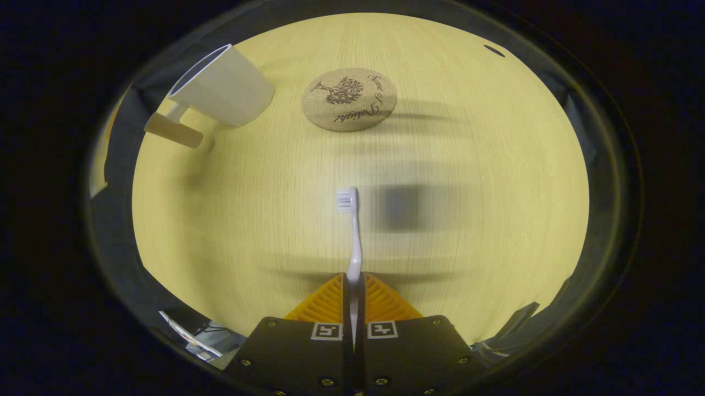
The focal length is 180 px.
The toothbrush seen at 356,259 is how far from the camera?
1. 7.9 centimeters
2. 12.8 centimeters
2.
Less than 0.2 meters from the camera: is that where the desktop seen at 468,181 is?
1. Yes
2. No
1.
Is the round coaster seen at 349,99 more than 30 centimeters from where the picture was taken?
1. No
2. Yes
1.
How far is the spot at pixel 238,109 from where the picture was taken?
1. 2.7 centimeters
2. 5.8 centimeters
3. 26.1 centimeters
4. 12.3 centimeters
4.
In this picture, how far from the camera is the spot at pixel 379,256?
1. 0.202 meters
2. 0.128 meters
2.
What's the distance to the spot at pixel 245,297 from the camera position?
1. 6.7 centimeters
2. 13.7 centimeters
2.
